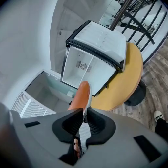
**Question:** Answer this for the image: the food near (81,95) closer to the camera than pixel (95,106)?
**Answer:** yes

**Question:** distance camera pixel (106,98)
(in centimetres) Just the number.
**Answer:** 40.8

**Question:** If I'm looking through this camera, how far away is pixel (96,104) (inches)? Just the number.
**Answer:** 20.7

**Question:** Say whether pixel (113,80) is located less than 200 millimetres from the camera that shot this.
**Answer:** no

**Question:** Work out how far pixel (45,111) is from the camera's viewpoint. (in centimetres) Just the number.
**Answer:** 85.7

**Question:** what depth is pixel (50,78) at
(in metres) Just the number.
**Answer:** 1.636

